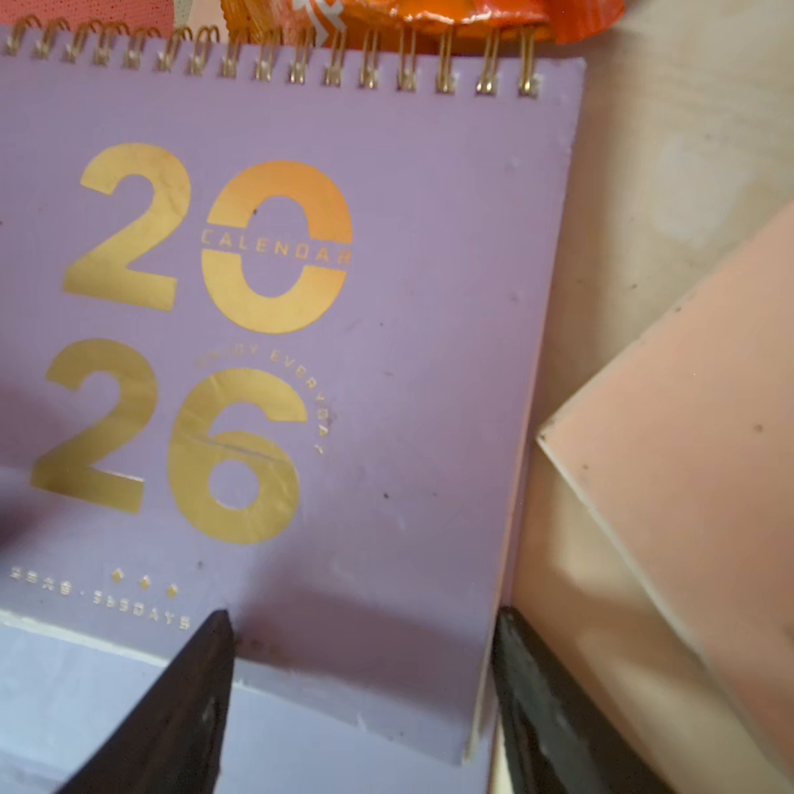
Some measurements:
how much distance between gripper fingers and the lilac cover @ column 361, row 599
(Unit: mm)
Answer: ~9 mm
